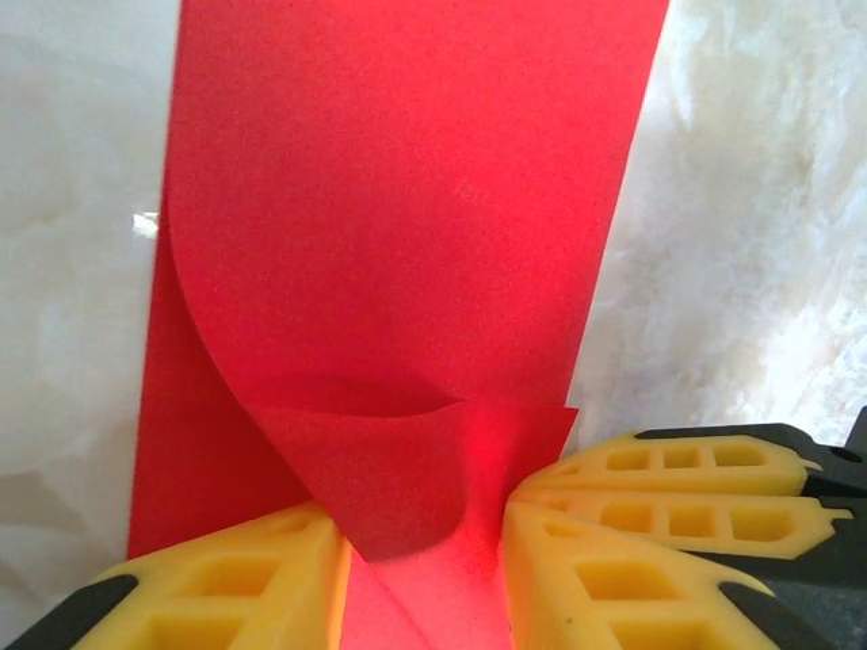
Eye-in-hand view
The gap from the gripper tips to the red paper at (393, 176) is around 6.0cm.
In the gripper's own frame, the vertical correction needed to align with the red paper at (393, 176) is 5.6cm up.
